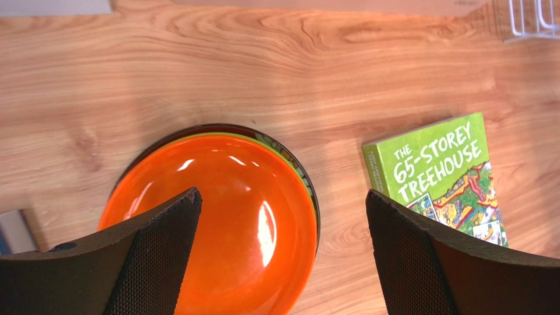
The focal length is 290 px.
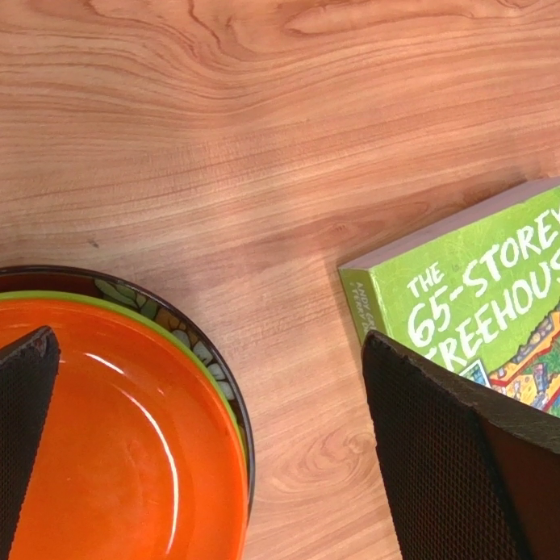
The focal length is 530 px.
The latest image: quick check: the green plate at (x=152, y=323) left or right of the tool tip left
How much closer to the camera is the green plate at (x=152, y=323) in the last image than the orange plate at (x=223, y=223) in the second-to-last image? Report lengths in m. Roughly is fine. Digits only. 0.04
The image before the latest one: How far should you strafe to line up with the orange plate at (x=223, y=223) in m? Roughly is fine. 0.05 to the left
